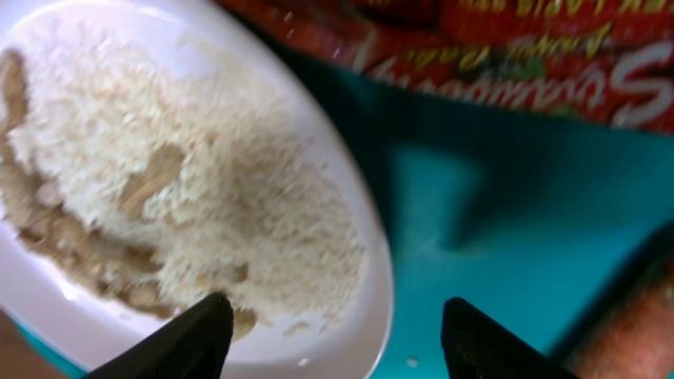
the red wrapper at 570,58 offset from gripper (L/R): right 1.7 inches
the red wrapper at 570,58 vertical misalignment, end effector frame: up 2.6 inches
